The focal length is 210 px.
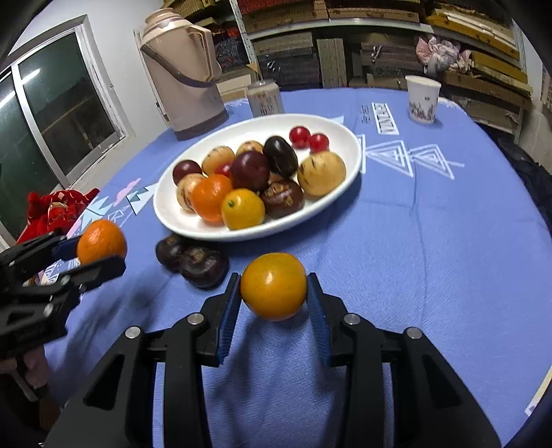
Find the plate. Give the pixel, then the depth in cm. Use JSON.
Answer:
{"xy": [348, 138], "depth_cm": 22.7}

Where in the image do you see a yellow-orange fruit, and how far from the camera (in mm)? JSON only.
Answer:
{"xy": [274, 285], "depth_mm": 101}

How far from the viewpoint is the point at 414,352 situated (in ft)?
0.173

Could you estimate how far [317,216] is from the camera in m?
0.197

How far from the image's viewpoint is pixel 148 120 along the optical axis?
3.925 feet

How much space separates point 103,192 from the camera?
1.323 feet

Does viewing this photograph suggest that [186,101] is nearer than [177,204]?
No

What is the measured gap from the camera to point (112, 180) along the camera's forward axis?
0.438 m

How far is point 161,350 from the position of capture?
0.062m

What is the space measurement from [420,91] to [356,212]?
29.1 centimetres

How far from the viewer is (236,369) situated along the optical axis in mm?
119

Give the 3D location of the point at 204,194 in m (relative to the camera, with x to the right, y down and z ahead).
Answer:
(-0.063, -0.030, 0.188)

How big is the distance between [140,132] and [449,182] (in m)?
1.638

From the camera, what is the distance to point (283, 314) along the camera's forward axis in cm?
10.3

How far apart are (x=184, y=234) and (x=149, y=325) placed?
9.2 cm

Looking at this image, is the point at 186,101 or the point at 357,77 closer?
the point at 186,101

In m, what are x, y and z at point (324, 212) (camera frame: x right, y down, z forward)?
(0.050, -0.014, 0.198)

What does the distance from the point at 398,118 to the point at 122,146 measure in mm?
1514

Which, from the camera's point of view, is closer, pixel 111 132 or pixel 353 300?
pixel 353 300
